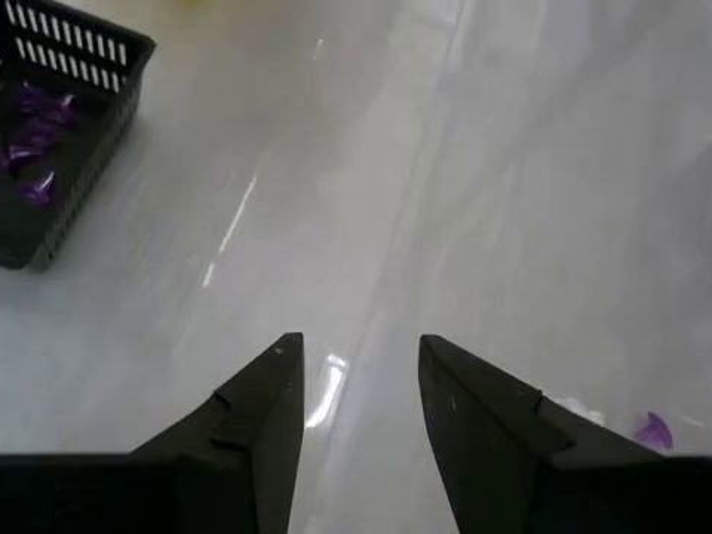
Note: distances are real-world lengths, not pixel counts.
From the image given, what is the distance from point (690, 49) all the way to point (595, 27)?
10.5cm

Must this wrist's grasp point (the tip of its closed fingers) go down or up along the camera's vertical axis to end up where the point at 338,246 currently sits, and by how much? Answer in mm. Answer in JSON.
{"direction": "up", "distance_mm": 33}

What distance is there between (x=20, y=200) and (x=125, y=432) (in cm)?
14.8

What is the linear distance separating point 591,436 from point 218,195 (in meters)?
0.28

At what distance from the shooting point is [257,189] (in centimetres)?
31.6

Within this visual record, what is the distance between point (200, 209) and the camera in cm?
30.0

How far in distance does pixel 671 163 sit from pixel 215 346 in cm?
40.4

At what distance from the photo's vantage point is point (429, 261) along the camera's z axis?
330 millimetres

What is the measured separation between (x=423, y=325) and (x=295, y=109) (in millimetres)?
178

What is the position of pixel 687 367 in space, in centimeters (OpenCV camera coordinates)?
(23.5, 7.1, 35.7)

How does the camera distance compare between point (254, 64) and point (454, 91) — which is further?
point (454, 91)

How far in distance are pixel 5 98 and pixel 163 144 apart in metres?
0.10

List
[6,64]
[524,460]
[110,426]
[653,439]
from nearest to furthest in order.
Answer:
[524,460] < [110,426] < [6,64] < [653,439]

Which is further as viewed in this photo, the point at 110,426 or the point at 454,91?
the point at 454,91

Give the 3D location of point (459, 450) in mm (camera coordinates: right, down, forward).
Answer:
(18, 32, 84)

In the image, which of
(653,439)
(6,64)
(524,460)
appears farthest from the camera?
(653,439)

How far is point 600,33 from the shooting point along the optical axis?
0.47m

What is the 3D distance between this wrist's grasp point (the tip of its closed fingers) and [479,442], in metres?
0.04

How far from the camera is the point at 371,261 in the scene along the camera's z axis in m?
0.32

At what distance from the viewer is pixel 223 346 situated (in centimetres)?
27.4

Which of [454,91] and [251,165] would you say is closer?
[251,165]

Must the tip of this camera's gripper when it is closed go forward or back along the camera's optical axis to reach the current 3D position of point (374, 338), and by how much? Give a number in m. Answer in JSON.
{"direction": "forward", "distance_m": 0.191}

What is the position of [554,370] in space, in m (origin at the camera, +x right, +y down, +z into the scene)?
(0.130, 0.068, 0.327)

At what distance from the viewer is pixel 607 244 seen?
37.7 cm

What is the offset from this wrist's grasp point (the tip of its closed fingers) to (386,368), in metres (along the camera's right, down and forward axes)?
(0.016, 0.042, 0.186)

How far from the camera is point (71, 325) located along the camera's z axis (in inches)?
10.05

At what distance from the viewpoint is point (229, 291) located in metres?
0.29
